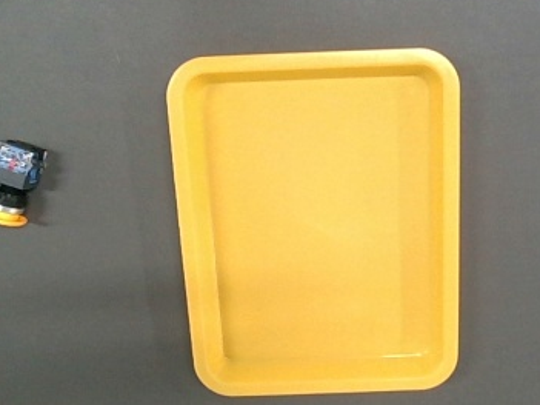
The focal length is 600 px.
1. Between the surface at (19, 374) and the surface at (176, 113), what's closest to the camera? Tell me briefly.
The surface at (176, 113) is nearer.
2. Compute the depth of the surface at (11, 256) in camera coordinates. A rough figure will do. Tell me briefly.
The depth is 63 cm.
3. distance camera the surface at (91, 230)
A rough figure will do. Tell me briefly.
Looks like 62 cm.
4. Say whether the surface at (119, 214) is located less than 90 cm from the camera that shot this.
Yes.
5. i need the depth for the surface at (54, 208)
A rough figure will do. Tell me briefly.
Approximately 62 cm.
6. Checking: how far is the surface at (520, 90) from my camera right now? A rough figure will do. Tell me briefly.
The surface at (520, 90) sits about 55 cm away.
